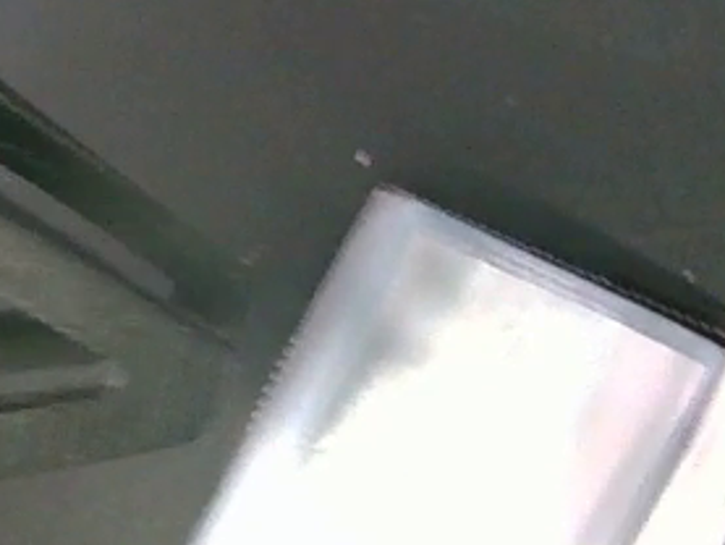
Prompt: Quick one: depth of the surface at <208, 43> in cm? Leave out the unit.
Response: 27

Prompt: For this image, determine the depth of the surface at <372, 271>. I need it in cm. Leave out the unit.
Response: 20

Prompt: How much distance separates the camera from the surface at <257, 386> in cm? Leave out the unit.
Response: 23

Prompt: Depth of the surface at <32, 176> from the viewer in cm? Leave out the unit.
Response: 19

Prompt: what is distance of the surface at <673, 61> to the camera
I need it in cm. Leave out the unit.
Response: 20

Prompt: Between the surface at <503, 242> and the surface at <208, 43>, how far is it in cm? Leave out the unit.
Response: 10

